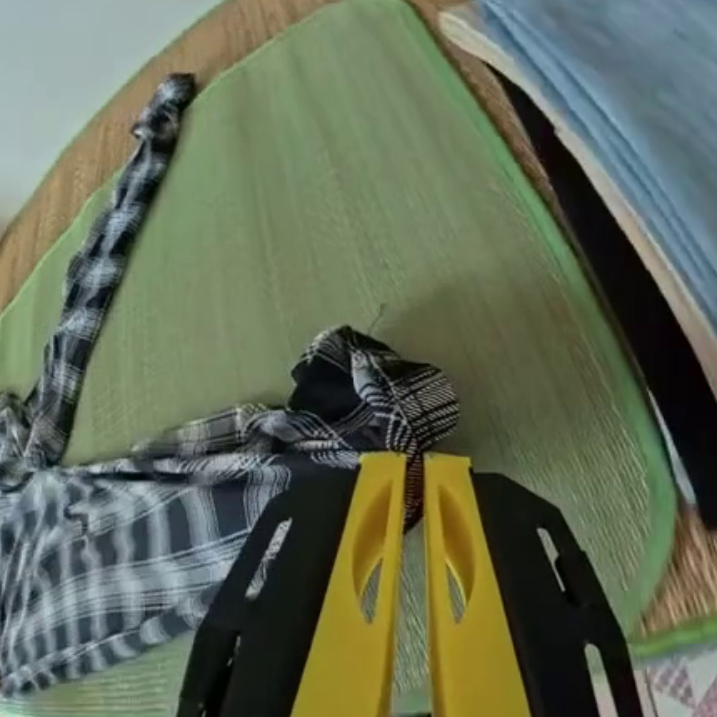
**From where this photo was taken, how far away is the spot at 472,357? Reply in plain English.**
24.2 cm.

**Measure the spot at 641,429 to the spot at 302,115, straight line. Reply in plain English.**
I'd say 36.0 cm.

**Estimate the distance between the camera and the spot at 79,134. Reply in plain English.**
69.5 cm or so.

**How far from the camera would you say the spot at 641,429 is? Reply in plain English.**
Close to 18.5 cm.

**How far does the camera sit from the spot at 476,145? Reply in plain English.**
Around 28.6 cm.

**How far away does the spot at 302,115 sit from the point where this was shot? Reply in plain English.**
38.6 cm.

**Does the spot at 629,419 appear deeper in the image than the spot at 110,659?**
No.

**How far is the spot at 472,357 to the spot at 110,659? Reply in plain English.**
My estimate is 37.8 cm.

